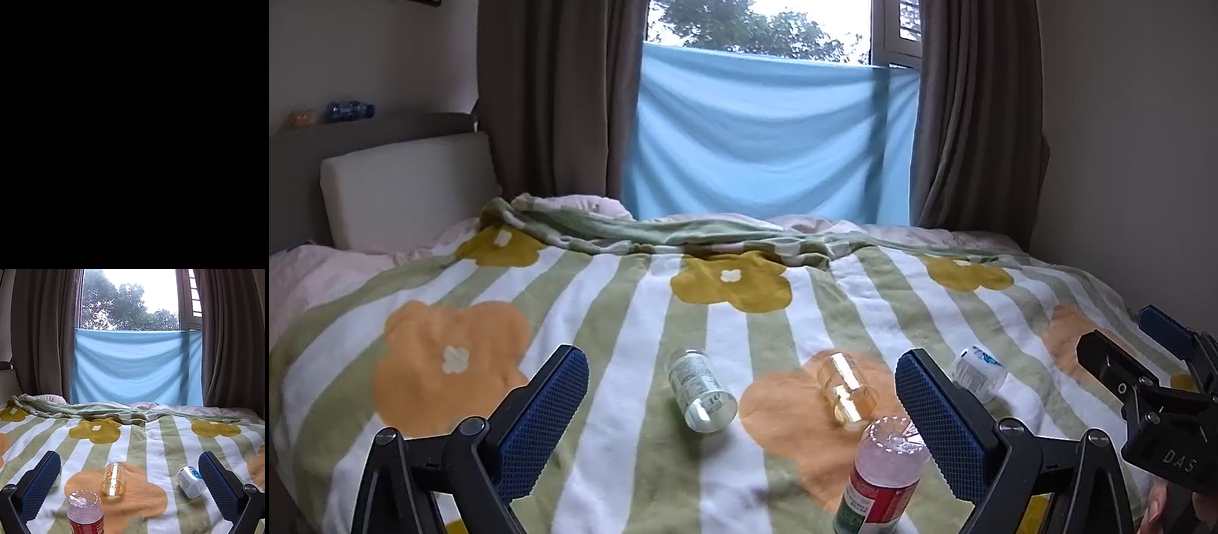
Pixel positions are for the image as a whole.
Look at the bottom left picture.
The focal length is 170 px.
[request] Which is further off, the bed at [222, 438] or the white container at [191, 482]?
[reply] The farther one is the bed.
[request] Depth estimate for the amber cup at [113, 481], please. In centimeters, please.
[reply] 38.5 centimeters.
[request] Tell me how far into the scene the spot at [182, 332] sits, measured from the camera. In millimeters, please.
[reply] Its depth is about 1193 millimeters.
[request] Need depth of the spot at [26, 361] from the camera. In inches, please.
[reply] It's roughly 43.0 inches from the lens.
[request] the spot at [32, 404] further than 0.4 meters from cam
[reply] Yes.
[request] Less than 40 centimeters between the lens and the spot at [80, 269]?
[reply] No.
